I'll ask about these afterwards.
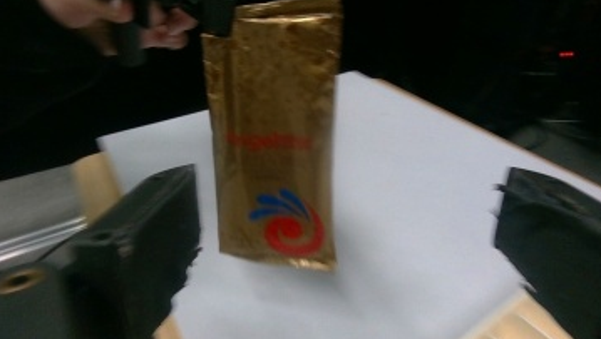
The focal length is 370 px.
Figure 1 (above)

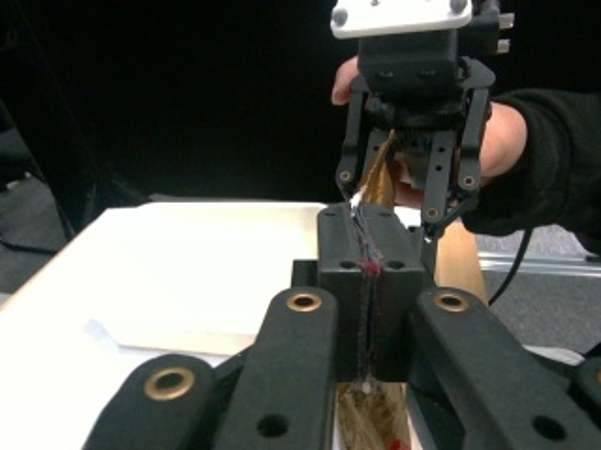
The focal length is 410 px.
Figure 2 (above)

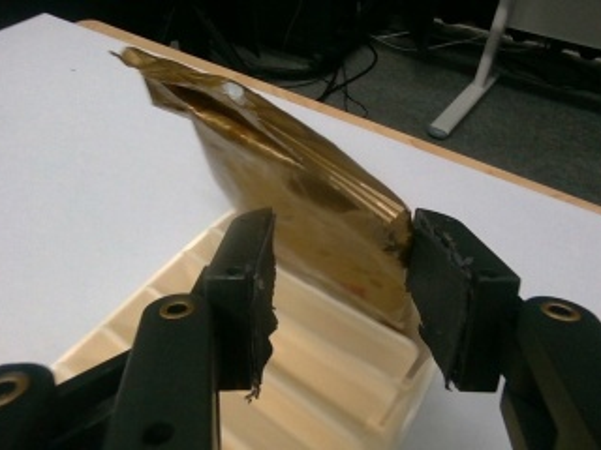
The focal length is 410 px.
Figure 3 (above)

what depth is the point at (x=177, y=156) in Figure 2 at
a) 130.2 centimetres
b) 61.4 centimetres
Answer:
a
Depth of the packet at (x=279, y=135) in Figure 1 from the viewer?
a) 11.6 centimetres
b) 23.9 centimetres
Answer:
b
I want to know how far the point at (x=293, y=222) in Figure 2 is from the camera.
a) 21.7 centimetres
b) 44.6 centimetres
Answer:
b
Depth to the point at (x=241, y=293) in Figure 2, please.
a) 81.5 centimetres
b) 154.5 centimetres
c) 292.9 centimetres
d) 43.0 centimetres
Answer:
d
